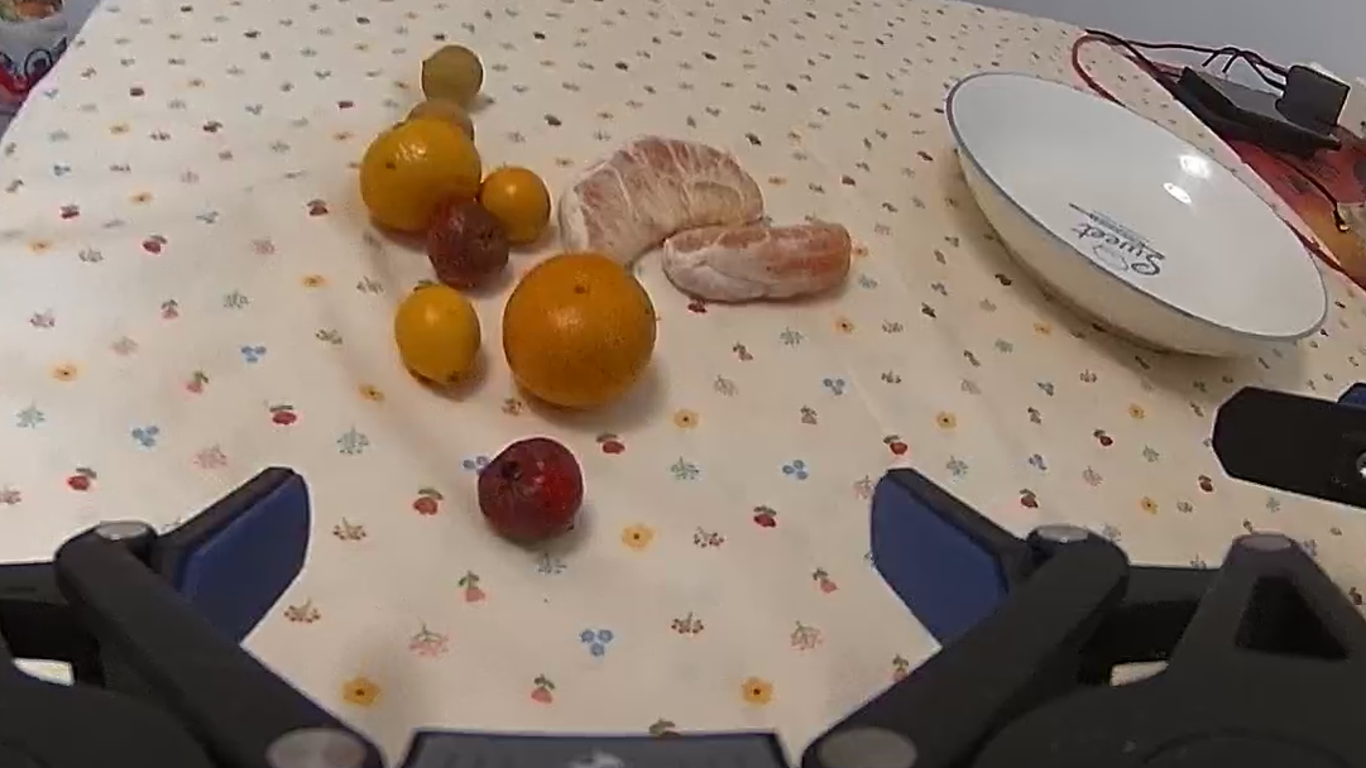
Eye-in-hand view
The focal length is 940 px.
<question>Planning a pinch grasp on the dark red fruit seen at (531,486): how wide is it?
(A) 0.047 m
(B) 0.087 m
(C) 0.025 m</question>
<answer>C</answer>
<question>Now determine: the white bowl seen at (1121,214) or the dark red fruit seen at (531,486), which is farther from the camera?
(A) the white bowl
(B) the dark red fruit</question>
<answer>A</answer>
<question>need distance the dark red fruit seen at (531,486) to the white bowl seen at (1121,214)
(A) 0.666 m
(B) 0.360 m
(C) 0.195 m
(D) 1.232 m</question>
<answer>B</answer>
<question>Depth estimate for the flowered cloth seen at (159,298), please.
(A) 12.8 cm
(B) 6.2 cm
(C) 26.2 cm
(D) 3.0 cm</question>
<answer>C</answer>
